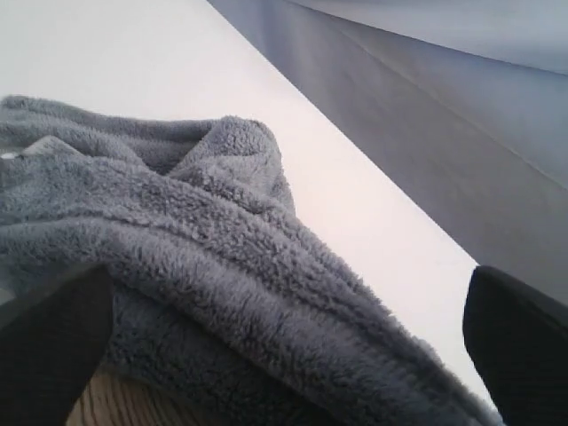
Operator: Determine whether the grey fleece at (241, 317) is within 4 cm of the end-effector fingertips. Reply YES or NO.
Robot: YES
